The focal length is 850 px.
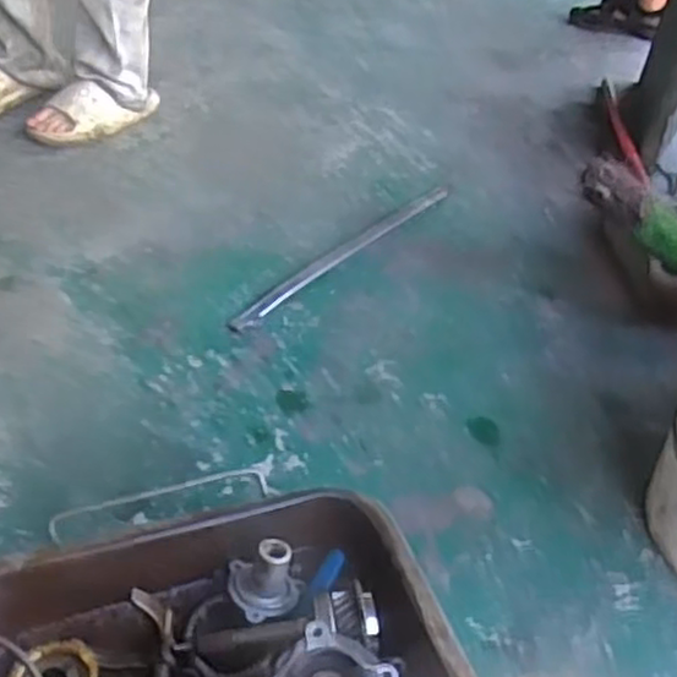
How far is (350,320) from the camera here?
127.5 centimetres

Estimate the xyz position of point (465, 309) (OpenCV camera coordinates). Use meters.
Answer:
(0.195, -0.045, 1.311)

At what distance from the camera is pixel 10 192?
1453 millimetres

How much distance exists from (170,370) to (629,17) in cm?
156.3

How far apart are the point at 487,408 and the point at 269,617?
0.428 m

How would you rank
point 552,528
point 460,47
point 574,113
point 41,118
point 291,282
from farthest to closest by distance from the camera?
point 460,47 → point 574,113 → point 41,118 → point 291,282 → point 552,528

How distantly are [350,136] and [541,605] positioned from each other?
1018mm

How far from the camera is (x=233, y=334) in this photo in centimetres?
122.1

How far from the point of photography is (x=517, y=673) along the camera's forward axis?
2.876 feet

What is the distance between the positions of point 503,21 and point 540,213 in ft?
3.159

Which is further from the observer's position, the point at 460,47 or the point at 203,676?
the point at 460,47

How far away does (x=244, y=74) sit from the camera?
72.89 inches

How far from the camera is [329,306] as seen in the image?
1292 millimetres

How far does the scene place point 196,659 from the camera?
845mm

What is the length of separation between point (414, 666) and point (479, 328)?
1.894 feet

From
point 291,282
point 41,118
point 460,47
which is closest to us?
point 291,282

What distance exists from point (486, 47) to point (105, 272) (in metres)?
1.271

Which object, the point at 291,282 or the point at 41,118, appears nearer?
the point at 291,282

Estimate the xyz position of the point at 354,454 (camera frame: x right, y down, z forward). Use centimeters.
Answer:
(2.0, 14.7, 108.0)

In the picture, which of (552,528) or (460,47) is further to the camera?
(460,47)

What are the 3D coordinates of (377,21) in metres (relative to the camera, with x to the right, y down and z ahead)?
(0.100, -0.814, 2.188)

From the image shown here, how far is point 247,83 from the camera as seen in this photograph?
1.814m

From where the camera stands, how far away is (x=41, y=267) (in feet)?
4.245
